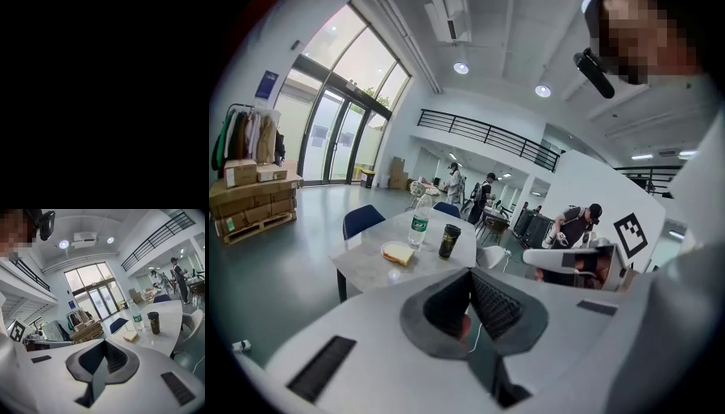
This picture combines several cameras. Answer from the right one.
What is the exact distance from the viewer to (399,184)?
15.615ft

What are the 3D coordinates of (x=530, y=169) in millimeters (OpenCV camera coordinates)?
(2403, -1458, 4231)

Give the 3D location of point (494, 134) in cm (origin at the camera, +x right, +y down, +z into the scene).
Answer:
(104.5, -284.9, 428.3)

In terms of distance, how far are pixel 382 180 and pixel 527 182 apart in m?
5.41

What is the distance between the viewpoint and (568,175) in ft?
10.74

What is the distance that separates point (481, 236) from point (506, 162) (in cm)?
286.7

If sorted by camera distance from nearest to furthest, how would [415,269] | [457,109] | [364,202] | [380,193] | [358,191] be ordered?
[415,269] < [364,202] < [358,191] < [380,193] < [457,109]

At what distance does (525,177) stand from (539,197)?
8.987ft

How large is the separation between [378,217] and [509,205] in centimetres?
677.3

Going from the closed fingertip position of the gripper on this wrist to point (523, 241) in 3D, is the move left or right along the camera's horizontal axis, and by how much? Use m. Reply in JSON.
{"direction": "right", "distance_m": 1.696}

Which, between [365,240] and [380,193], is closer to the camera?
[365,240]

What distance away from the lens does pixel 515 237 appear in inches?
165.14

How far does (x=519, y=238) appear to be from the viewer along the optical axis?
3921 mm

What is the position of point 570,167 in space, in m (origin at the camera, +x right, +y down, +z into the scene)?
(3.380, -1.315, 3.212)

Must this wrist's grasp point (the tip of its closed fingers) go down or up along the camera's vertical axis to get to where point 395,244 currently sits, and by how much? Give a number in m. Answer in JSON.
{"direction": "down", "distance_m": 0.143}

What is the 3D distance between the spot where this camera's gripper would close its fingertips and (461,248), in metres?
0.76

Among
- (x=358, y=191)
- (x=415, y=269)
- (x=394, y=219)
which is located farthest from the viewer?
(x=358, y=191)

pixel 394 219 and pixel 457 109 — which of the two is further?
pixel 457 109

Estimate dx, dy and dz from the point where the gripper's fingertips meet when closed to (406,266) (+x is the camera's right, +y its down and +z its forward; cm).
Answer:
(-28.2, 21.0, 37.3)

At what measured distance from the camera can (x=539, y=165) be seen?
4.31 meters

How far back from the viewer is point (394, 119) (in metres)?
3.33

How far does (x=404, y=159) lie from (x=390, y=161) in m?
0.84

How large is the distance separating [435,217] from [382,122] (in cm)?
452.3

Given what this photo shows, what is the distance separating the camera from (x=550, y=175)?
4.15m

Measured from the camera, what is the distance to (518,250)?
10.258 ft

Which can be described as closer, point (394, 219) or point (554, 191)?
point (394, 219)

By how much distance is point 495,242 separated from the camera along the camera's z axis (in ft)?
10.41
